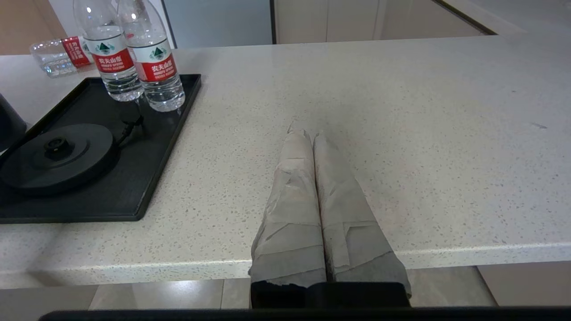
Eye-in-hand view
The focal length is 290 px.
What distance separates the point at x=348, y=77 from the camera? 54.9 cm.
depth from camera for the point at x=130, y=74 51.5 cm.
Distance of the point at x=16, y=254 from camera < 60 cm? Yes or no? Yes.
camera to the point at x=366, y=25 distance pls 171.5 cm.
